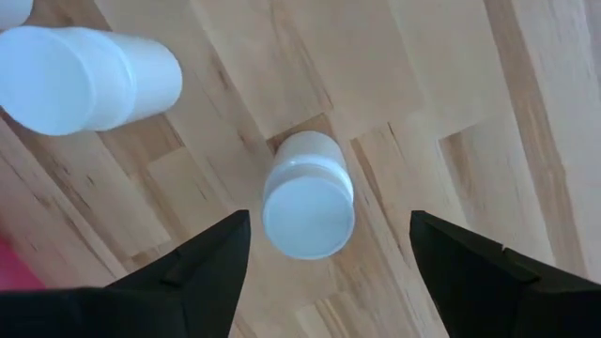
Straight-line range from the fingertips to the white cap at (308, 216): 11 millimetres.
